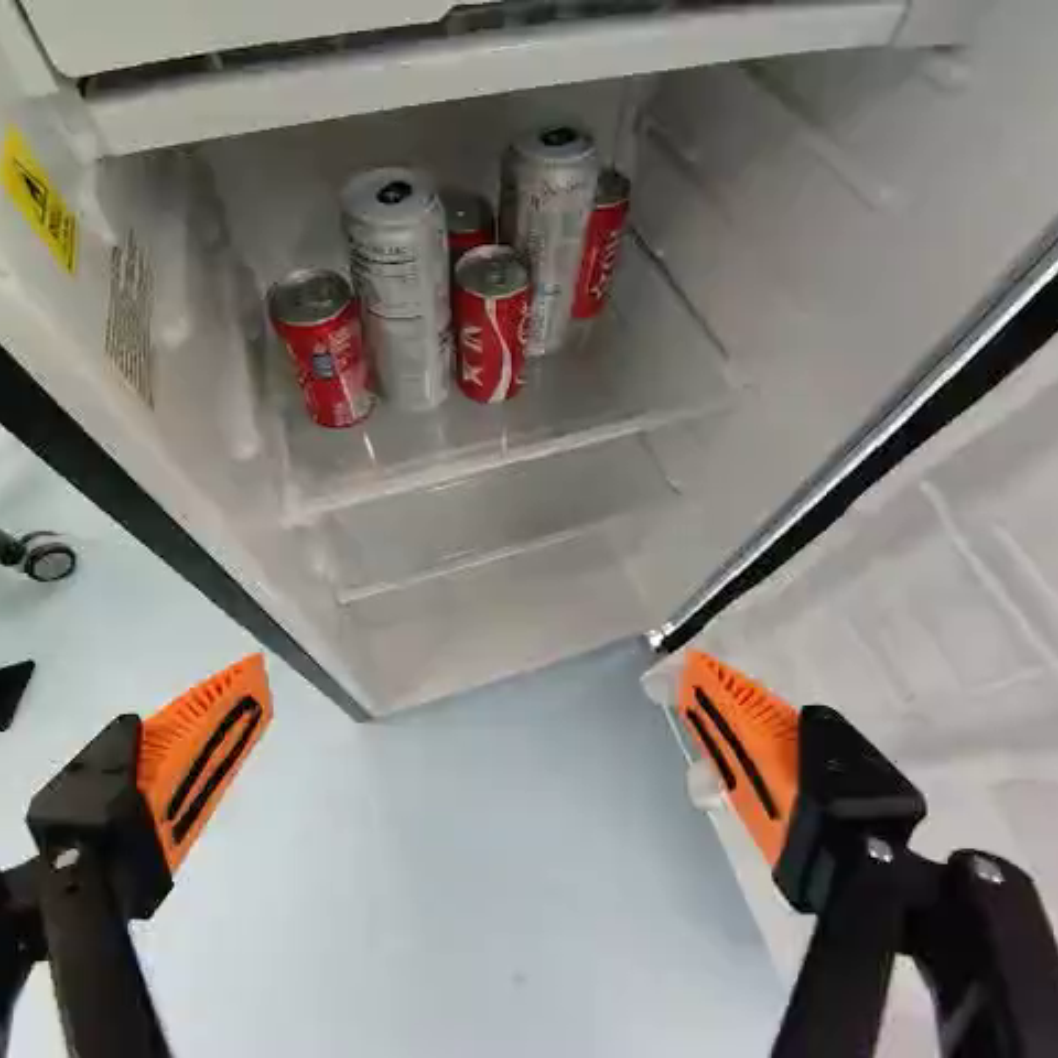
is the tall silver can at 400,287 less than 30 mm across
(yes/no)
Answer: no
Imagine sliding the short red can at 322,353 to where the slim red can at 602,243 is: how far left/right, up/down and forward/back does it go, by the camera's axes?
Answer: 205 mm right / 112 mm up / 62 mm forward
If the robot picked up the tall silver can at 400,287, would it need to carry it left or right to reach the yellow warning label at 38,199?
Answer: left
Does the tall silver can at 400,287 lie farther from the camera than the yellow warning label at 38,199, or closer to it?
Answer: farther
